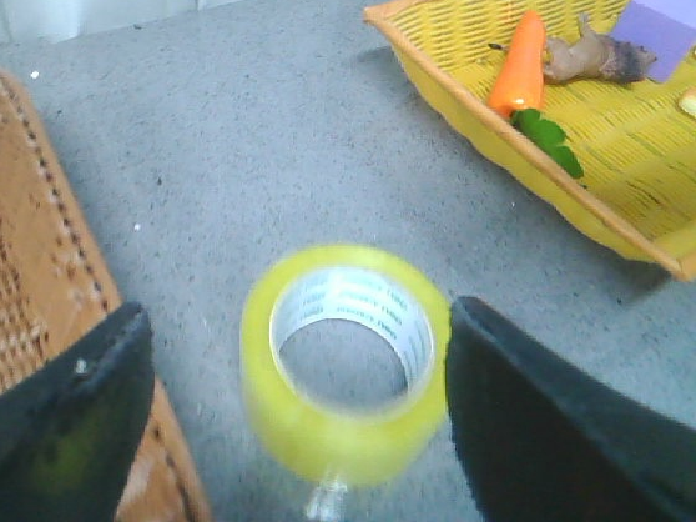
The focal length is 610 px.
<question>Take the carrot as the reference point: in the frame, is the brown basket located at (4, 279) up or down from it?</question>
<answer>Down</answer>
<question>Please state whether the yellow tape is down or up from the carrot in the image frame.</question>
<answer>Down</answer>
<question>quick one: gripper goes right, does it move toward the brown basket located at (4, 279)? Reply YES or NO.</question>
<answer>NO</answer>
